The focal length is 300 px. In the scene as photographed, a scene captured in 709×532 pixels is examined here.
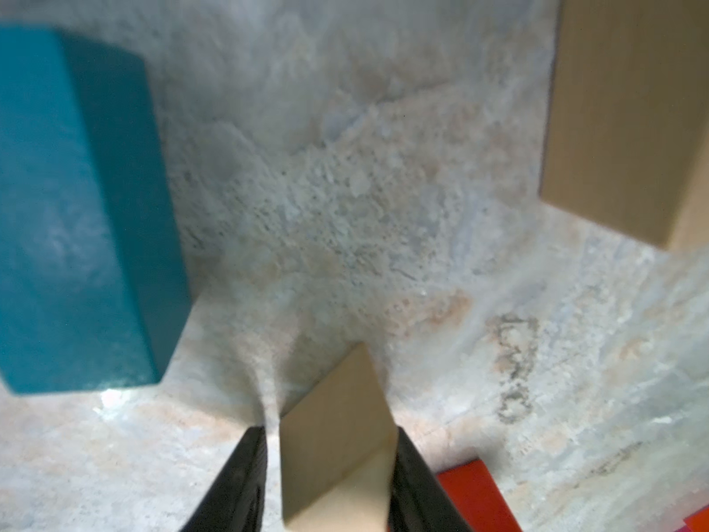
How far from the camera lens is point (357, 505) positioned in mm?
71

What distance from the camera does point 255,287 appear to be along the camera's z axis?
0.239ft

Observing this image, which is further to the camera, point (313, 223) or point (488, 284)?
point (488, 284)

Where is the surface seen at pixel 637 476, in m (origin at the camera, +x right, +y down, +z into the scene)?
(0.148, 0.104, 0.173)

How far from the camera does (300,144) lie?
2.42 inches

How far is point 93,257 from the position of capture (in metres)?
0.04

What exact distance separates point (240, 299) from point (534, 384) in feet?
0.36

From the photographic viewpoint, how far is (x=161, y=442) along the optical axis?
0.09 meters

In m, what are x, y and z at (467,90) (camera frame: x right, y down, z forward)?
(0.023, -0.034, 0.065)

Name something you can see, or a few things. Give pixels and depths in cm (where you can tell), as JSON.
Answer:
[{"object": "teal block", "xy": [32, 207], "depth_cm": 3.4}, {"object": "tan bar", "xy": [621, 116]}, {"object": "tan wedge", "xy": [331, 411]}]

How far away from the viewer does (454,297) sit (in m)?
0.09

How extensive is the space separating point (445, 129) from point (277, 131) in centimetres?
3.6

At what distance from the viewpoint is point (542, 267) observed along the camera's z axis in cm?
9.2

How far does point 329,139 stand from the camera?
0.06 metres

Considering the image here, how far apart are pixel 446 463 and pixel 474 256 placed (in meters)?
0.09

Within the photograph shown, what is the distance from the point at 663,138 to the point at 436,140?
34 millimetres

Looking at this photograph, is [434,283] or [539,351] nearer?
[434,283]
